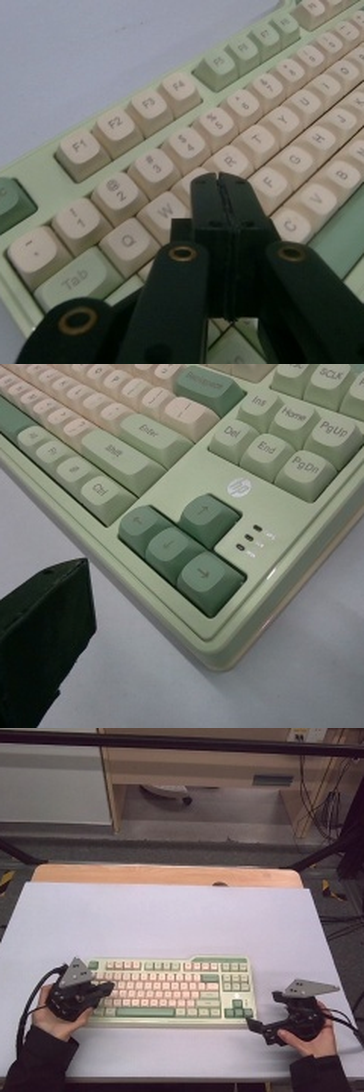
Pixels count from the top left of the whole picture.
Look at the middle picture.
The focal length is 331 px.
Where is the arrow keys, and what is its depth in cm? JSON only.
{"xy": [181, 549], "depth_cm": 11.9}
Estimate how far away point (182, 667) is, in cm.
12.5
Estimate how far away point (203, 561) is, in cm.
11.5
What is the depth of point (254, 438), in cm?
14.3
